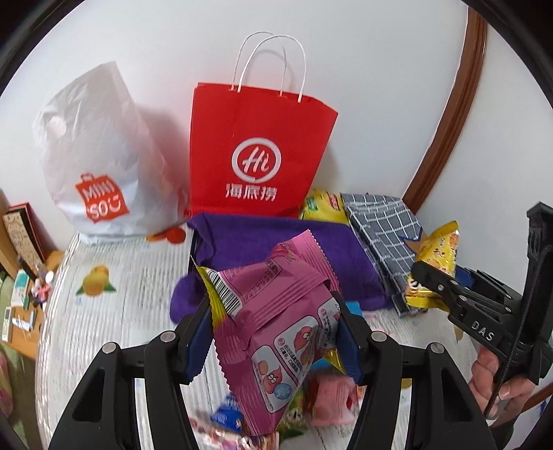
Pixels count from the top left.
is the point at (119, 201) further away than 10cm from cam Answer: yes
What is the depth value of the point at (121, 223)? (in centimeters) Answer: 30.3cm
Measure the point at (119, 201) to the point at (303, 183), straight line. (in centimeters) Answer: 33.3cm
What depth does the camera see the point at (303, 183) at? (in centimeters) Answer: 39.1cm
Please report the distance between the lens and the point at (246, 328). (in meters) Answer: 0.090m
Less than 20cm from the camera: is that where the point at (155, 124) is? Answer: no
